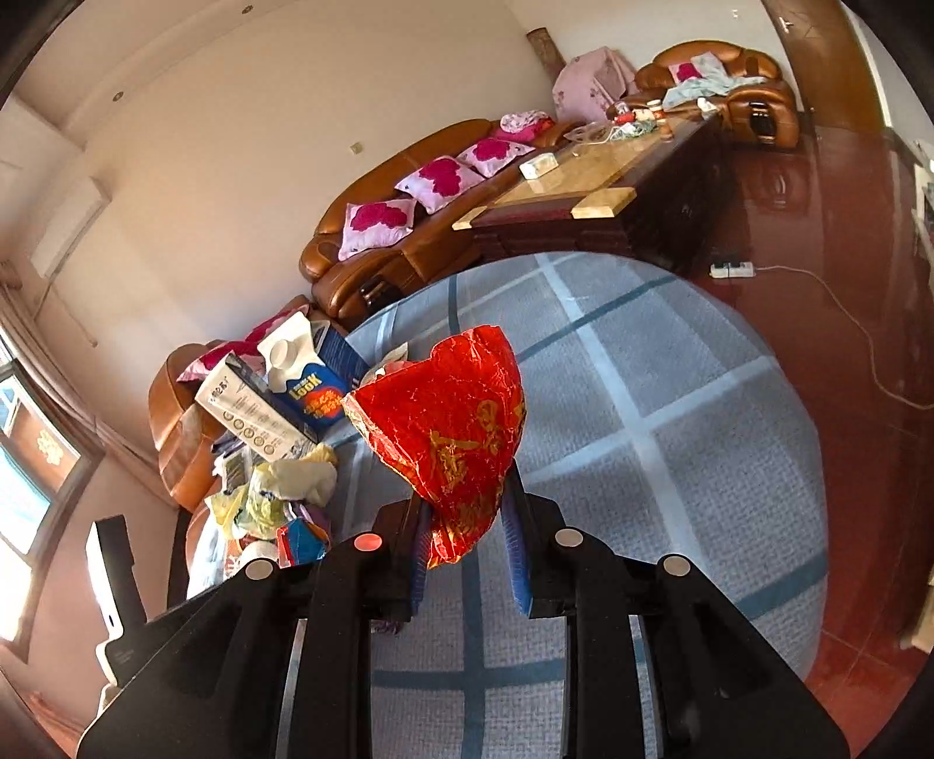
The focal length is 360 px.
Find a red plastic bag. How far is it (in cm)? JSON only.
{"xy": [445, 420], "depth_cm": 9.8}
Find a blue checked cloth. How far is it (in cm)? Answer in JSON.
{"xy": [669, 433], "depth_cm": 15.2}
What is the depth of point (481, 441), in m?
0.099
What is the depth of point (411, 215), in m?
2.073
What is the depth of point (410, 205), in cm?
211.8
